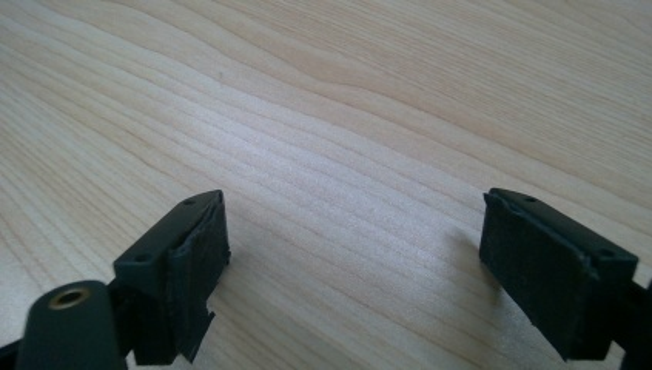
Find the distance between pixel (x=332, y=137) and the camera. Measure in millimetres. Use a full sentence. Measured from the camera, pixel (x=332, y=137) is 125 millimetres away.
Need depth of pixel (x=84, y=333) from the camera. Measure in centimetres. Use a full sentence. From the viewpoint of this photo, pixel (x=84, y=333) is 4.8 centimetres away.
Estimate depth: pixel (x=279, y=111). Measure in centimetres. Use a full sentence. Pixel (x=279, y=111) lies at roughly 13.1 centimetres from the camera.
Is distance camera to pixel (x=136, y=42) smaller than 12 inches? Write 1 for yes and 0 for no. 1
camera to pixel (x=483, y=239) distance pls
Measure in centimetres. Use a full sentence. Looking through the camera, pixel (x=483, y=239) is about 9.5 centimetres away.
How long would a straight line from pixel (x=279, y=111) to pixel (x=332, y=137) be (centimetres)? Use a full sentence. Measured in 3D, the distance from pixel (x=279, y=111) to pixel (x=332, y=137) is 2.4 centimetres.
